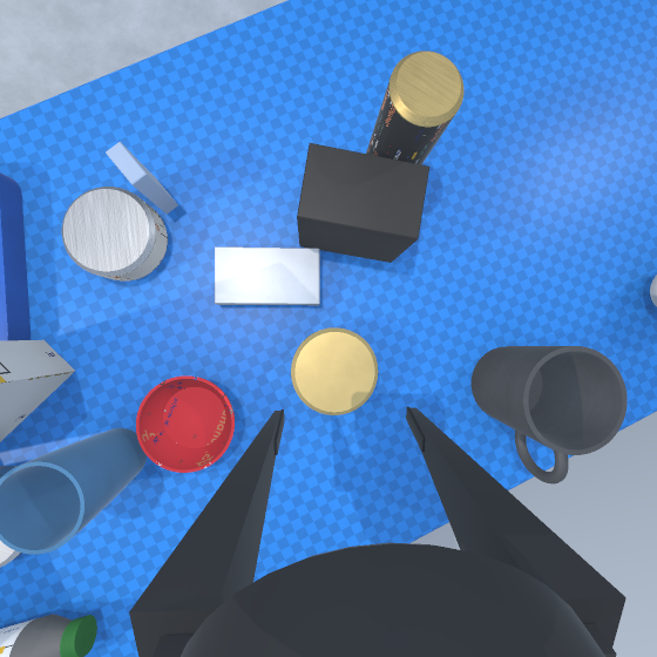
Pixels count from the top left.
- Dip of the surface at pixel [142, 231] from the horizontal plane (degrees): 1
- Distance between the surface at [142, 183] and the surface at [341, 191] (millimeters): 171
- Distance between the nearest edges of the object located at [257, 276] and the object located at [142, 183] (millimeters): 63
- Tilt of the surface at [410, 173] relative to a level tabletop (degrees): 0
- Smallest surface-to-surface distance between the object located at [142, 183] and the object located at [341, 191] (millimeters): 131
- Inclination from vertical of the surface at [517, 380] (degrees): 2
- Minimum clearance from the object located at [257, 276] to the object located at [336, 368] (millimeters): 26
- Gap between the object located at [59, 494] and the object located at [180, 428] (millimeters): 10
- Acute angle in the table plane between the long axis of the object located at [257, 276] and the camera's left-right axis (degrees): 0
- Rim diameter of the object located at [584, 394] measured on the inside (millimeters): 81
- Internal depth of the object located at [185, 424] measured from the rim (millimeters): 25
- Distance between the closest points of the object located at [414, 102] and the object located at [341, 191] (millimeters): 4
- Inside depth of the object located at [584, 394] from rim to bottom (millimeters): 89
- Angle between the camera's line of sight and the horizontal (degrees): 86
